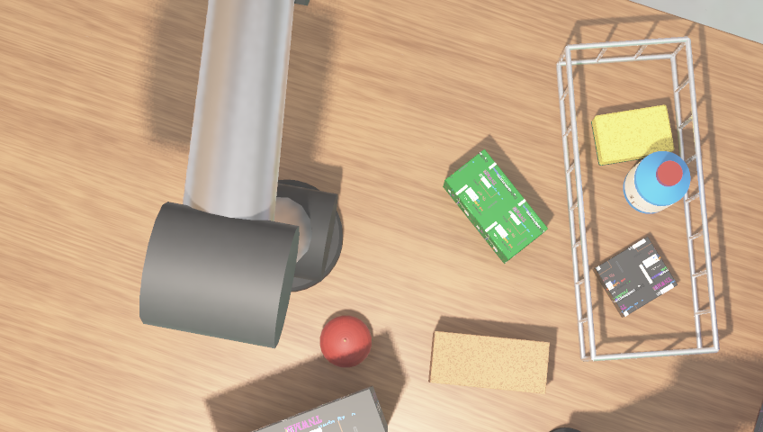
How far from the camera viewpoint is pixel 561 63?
1.88m

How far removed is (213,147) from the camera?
1.28 m

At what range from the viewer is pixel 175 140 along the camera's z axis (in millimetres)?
1881

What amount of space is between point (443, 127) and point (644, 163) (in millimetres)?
273

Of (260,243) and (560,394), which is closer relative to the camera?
(260,243)

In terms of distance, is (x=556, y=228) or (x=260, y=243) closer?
(x=260, y=243)

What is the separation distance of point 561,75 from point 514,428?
462 mm

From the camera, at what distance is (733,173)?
1.87m

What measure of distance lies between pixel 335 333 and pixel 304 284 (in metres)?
0.08

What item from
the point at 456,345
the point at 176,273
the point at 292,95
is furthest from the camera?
the point at 292,95

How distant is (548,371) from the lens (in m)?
1.85

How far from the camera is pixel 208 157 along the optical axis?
1280mm

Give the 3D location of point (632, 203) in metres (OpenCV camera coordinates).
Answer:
(0.323, -0.016, 1.847)

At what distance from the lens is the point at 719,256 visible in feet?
6.10

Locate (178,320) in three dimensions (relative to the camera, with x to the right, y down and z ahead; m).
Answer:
(-0.174, 0.090, 1.234)

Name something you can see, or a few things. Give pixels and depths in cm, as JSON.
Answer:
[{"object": "sponge", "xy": [632, 134], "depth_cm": 183.9}, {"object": "bottle", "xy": [656, 182], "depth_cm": 174.6}]

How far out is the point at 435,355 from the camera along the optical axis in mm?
1763

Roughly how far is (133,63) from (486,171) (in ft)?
1.60
